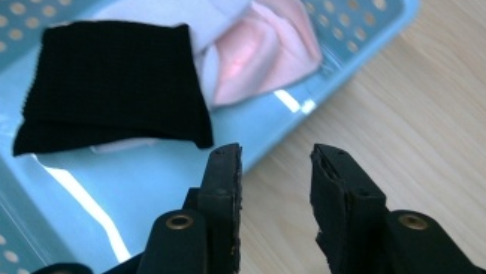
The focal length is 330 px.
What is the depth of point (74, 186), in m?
0.237
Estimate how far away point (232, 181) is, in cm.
8.2
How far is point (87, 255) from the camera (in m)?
0.227
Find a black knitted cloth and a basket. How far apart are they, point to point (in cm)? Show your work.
Black knitted cloth: pixel (114, 92), depth ≈ 21.2 cm
Basket: pixel (29, 213), depth ≈ 23.2 cm
Difference in the image plane ≈ 10.9 cm
Depth difference = 23.2 − 21.2 = 2.0 cm
Total distance = √(difference in the image plane² + depth difference²) = √(10.9² + 2.0²) = 11.1 cm
